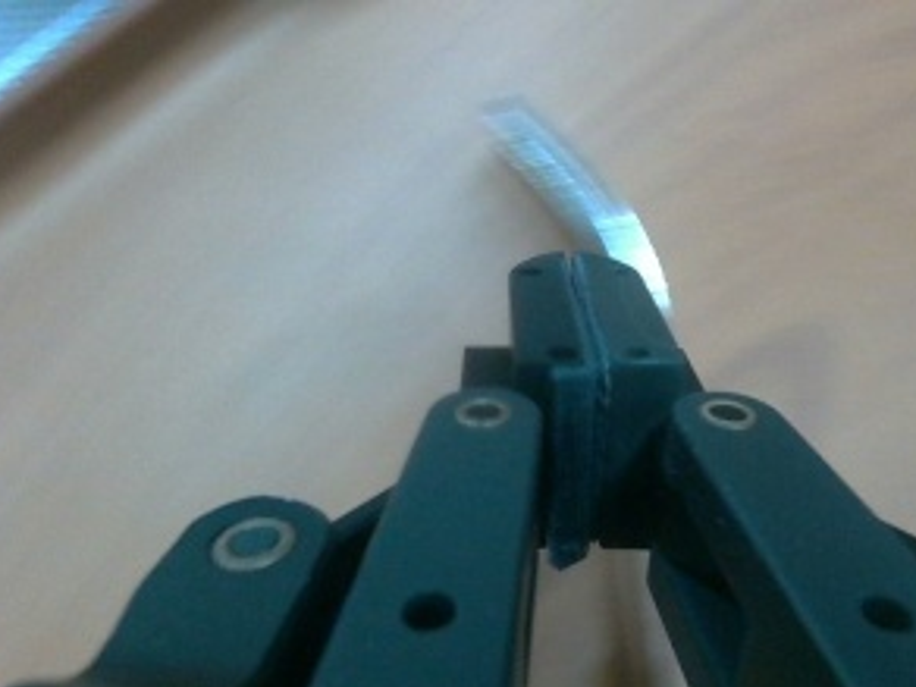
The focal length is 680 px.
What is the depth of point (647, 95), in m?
0.131
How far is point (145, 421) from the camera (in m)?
0.110
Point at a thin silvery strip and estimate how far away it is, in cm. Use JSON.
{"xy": [578, 196], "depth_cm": 12.6}
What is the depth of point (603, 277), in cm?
10.2
